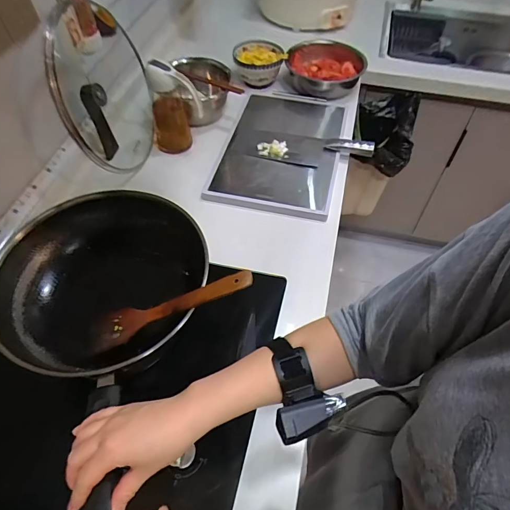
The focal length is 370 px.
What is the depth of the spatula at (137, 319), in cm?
51.6
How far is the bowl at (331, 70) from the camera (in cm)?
101.9
